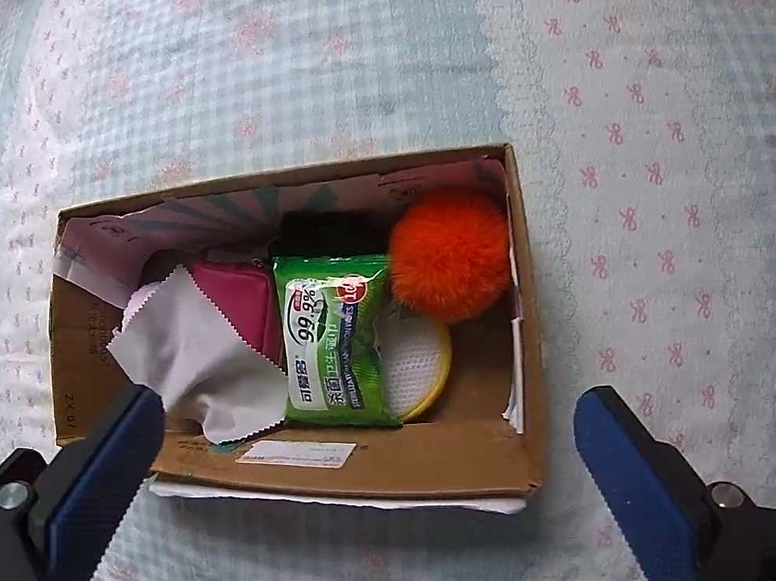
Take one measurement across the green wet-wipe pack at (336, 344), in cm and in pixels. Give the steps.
True size ≈ 10.2 cm
Edges: (331, 257), (341, 424)
Size in pixels = sqrt((341 - 331)^2 + (424 - 257)^2) = 167 px
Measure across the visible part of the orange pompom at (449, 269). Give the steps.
True size ≈ 7.2 cm
Edges: (447, 189), (451, 322)
Size in pixels = sqrt((451 - 447)^2 + (322 - 189)^2) = 133 px
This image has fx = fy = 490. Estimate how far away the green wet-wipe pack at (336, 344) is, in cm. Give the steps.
Distance from the camera = focal length * true size / size in pixels = 490 * 10.2 / 167 = 29.9 cm
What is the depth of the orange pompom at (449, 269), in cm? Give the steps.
Distance from the camera = focal length * true size / size in pixels = 490 * 7.2 / 133 = 26.5 cm
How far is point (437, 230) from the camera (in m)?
0.250
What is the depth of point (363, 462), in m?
0.243
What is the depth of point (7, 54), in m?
0.558
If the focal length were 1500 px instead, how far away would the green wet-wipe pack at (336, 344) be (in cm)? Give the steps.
Distance from the camera = focal length * true size / size in pixels = 1500 * 10.2 / 167 = 91.6 cm
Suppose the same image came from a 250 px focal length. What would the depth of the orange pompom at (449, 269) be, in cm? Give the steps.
Distance from the camera = focal length * true size / size in pixels = 250 * 7.2 / 133 = 13.5 cm
